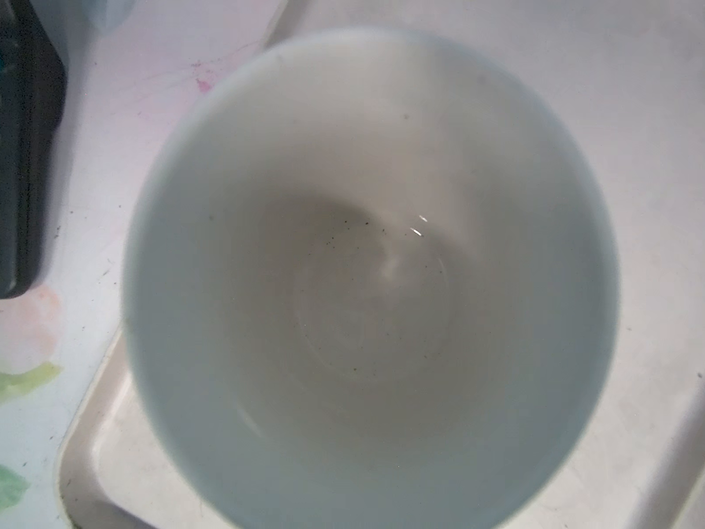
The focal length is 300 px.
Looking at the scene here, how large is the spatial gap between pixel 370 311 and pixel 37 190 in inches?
6.55

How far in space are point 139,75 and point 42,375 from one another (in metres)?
0.149

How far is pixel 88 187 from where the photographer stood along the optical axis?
15.8 cm

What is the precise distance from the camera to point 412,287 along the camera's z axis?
137 mm

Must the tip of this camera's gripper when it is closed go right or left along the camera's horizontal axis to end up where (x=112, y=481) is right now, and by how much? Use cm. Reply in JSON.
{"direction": "left", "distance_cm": 12.6}

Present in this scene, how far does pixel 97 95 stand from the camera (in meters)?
0.160

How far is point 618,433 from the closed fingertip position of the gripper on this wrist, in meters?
0.145

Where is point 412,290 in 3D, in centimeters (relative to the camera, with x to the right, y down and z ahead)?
(2.8, 1.2, 13.7)

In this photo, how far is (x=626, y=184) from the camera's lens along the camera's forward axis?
0.146 m

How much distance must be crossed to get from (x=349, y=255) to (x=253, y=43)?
4.39 inches

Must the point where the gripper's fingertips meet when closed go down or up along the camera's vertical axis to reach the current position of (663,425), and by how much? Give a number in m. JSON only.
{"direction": "down", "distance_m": 0.019}

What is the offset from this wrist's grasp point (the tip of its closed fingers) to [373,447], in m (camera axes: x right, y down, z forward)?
(0.003, -0.003, 0.001)

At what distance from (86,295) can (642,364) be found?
28.5 centimetres

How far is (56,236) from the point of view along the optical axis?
6.20 inches

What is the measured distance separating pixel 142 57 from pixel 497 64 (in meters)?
0.176

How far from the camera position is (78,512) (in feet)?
0.488

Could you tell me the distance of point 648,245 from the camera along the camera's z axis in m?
0.144

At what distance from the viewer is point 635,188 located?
5.74 inches

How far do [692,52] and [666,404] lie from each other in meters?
0.166

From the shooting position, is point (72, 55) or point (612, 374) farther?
point (72, 55)

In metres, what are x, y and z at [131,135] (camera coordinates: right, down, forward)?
(-0.109, -0.060, 0.159)

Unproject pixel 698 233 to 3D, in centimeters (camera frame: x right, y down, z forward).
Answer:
(17.7, -1.5, 14.3)

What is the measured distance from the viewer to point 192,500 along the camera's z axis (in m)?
0.148

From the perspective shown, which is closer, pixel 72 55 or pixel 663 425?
pixel 663 425
